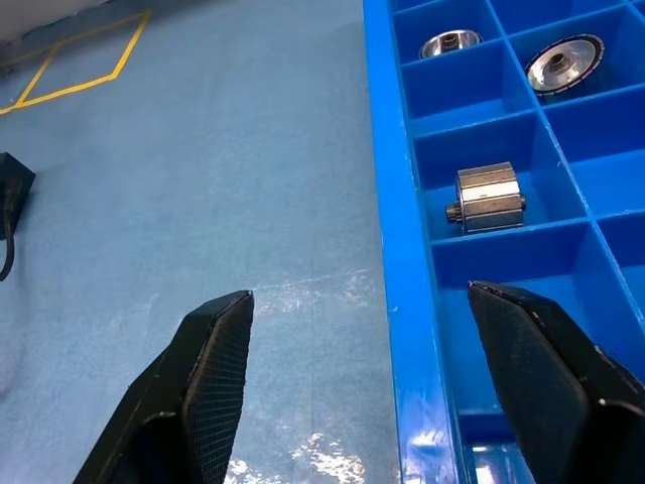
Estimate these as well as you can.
<question>Camera distance of the surface at (44,453), in centimetres? Leave out the unit.</question>
<answer>19.9</answer>
<question>Camera distance of the surface at (570,278), in centimetres? Leave out the unit.</question>
<answer>15.1</answer>
<question>Camera distance of the surface at (42,415), in centimetres? Leave out the unit.</question>
<answer>21.2</answer>
